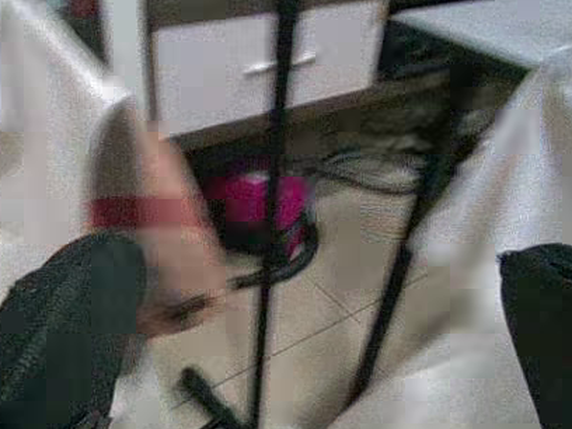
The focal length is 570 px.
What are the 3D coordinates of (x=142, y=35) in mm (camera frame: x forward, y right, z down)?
(915, -232, -288)

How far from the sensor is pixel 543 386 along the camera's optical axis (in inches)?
3.44

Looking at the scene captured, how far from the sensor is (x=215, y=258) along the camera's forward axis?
33.2cm

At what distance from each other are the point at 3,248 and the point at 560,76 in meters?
0.39

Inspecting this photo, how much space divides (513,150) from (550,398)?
1.105 feet

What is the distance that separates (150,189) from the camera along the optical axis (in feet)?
1.00

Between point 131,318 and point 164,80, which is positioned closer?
point 131,318

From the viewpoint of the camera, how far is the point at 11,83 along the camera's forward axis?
0.32 meters

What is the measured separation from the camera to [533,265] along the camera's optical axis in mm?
91

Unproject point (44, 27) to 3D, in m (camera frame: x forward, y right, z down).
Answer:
(0.298, -0.128, -0.099)

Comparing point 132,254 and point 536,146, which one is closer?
point 132,254

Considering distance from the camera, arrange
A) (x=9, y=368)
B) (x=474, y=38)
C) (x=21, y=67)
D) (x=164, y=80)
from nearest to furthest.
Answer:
(x=9, y=368) < (x=21, y=67) < (x=474, y=38) < (x=164, y=80)

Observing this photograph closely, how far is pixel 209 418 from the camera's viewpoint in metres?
0.95

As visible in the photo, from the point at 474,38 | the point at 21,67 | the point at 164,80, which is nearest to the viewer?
the point at 21,67

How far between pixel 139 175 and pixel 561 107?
0.879ft

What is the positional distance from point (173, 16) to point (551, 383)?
954 millimetres

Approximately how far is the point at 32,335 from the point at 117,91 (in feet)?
0.81

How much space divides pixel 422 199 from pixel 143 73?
1.695 feet

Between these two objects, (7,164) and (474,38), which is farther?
(474,38)

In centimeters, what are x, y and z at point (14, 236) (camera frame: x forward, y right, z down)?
(38.5, -18.6, 1.5)

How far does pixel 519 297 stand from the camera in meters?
0.10

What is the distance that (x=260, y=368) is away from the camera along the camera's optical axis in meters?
0.80

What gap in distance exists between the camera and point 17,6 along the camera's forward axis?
30.0cm
